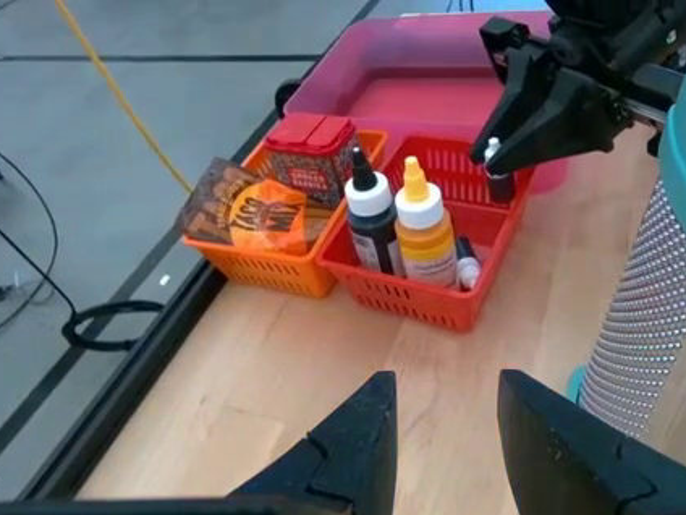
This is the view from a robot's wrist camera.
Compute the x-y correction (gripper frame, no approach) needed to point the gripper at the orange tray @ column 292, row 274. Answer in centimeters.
left 8.5 / down 5.8
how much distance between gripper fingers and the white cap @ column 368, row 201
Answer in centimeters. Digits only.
21.9
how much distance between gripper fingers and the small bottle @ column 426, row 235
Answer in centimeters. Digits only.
20.6
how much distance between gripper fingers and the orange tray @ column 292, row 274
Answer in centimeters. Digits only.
28.1
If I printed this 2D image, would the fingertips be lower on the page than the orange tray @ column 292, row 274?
yes
